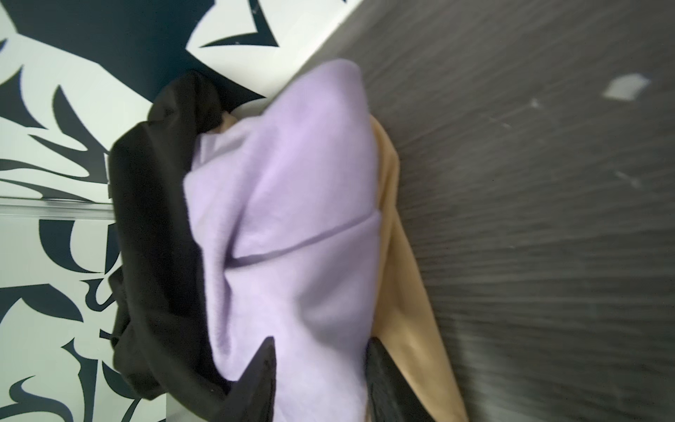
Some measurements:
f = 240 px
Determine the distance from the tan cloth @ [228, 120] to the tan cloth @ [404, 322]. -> 25.2 cm.
